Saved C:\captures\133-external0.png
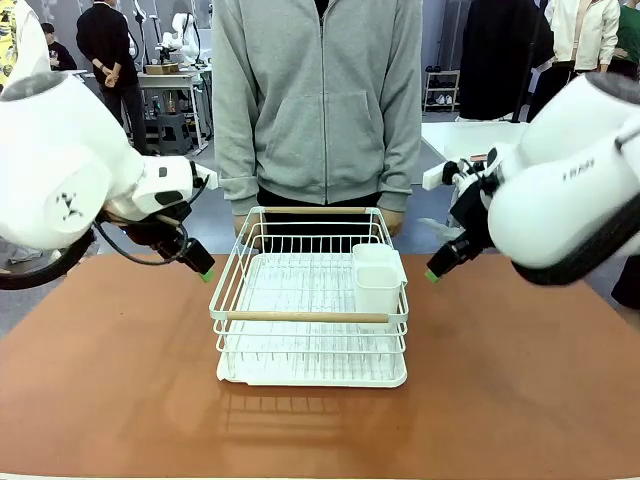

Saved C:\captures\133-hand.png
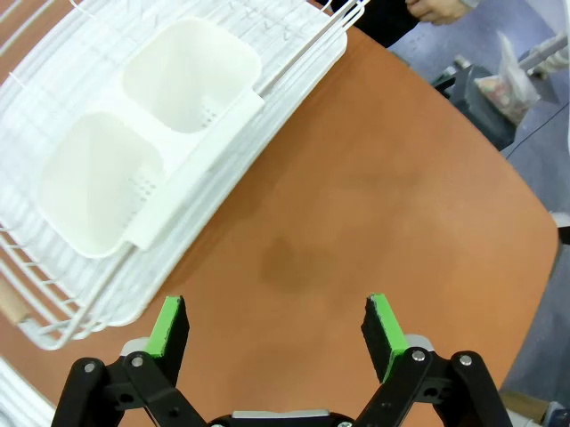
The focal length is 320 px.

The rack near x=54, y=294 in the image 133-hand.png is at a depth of 283 millimetres.
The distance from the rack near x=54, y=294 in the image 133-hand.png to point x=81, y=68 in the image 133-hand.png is 269 millimetres.
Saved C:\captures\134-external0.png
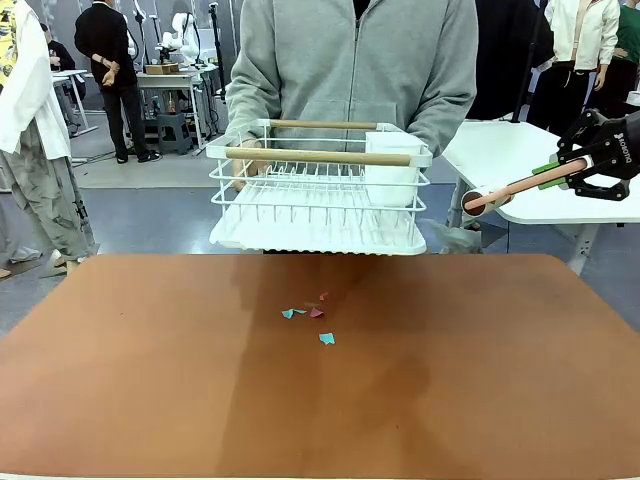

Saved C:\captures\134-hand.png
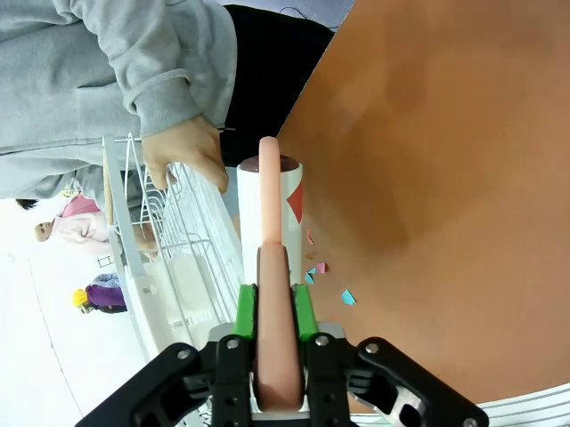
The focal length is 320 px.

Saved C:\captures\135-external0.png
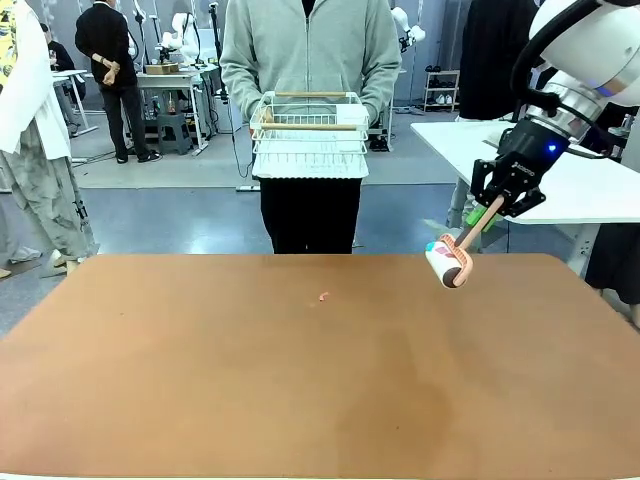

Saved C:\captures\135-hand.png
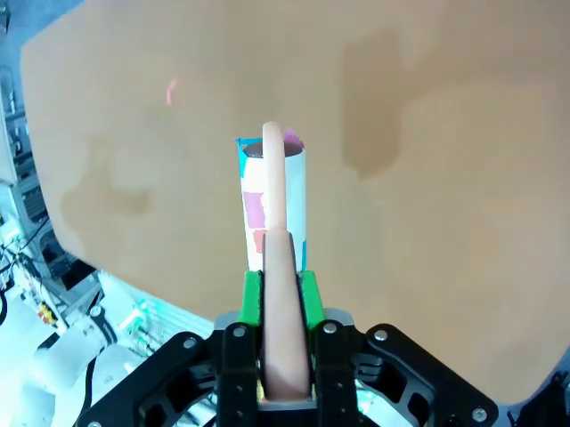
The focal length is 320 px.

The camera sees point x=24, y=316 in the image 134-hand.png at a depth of 4106 millimetres.
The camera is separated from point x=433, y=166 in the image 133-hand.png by 357 millimetres.
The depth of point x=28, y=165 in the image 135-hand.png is 1555 millimetres.
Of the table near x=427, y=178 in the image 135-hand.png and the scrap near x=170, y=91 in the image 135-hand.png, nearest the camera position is the table.
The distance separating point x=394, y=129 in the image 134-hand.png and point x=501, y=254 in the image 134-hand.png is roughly 218 millimetres.
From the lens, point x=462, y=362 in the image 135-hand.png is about 376 millimetres away.
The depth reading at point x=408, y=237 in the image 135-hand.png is 339 millimetres.
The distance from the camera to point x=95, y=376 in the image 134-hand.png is 4224 millimetres.
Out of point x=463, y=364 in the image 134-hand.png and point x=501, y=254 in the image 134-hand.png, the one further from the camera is point x=463, y=364 in the image 134-hand.png.
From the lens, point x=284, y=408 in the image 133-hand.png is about 310 millimetres away.
